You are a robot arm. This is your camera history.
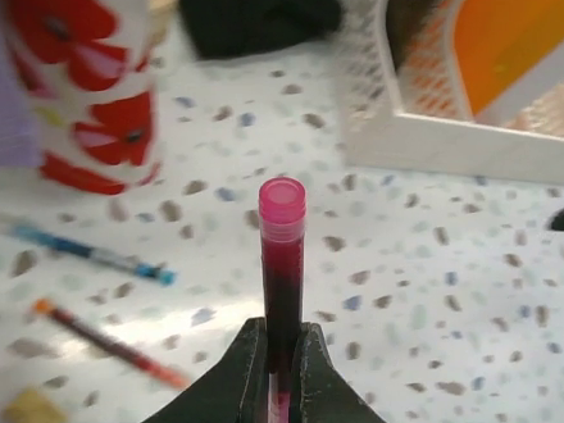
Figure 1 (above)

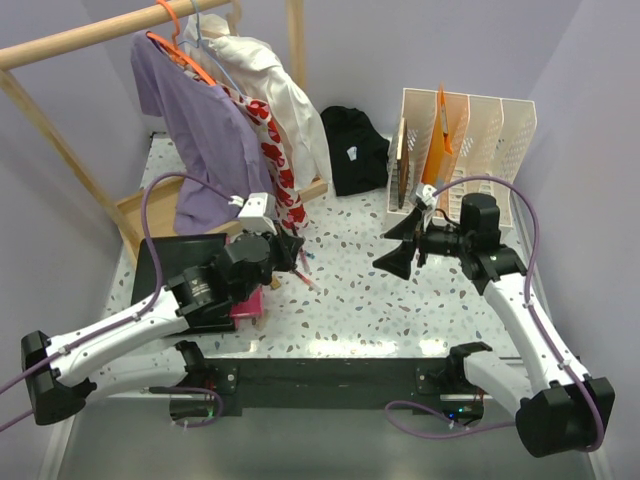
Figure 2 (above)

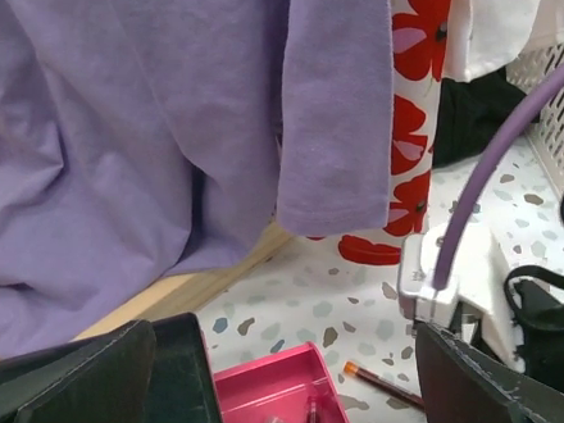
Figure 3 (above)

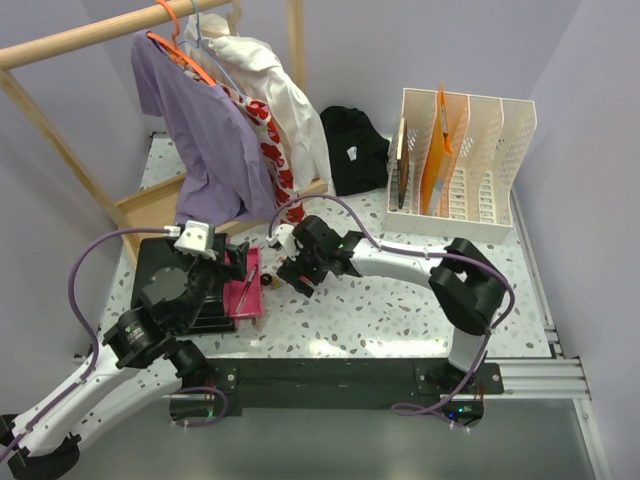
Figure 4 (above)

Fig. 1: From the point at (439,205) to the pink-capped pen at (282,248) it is 455 mm.
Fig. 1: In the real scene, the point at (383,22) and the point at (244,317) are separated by 296 mm, point to point.
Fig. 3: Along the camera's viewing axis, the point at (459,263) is 231 mm out.
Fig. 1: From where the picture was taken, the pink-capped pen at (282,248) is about 101 mm away.
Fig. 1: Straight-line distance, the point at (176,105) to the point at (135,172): 170 mm.
